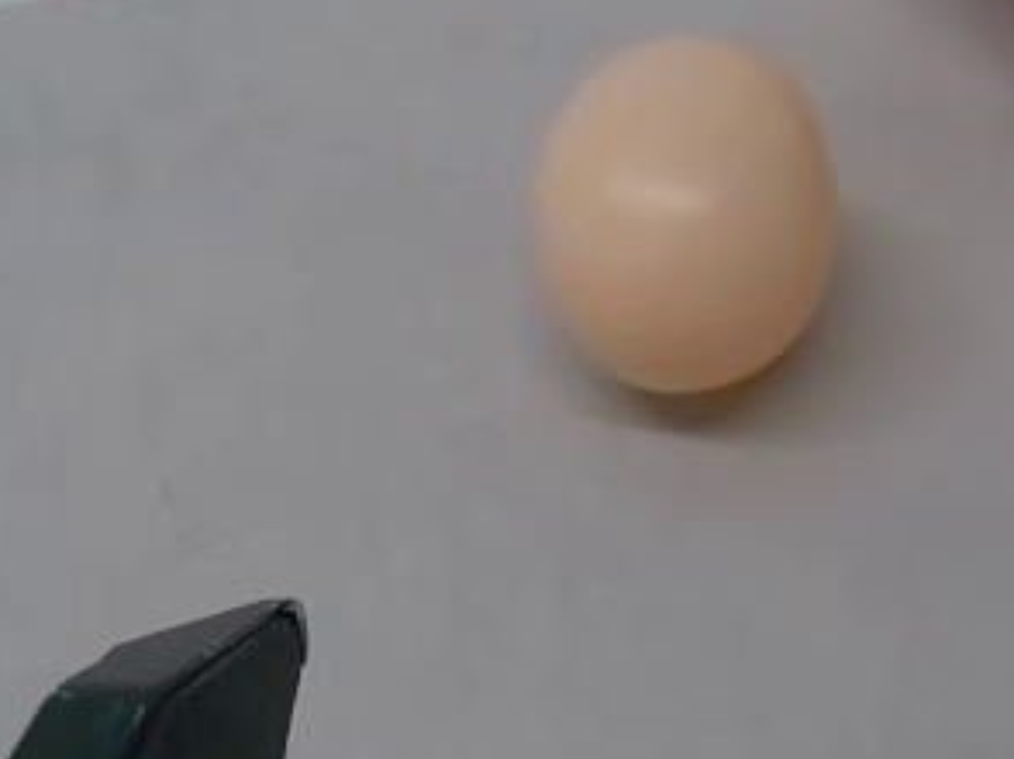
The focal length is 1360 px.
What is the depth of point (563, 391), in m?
0.177
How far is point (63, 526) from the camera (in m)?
0.173
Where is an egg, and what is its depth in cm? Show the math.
Pixel: (688, 208)
Opposite edges: (686, 36), (686, 395)
Apparent span = 395 - 36 = 359 px
True span ~ 4.3 cm
Distance = focal length * true span / apparent span = 1360 * 4.3 / 359 = 16.3 cm
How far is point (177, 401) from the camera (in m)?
0.184
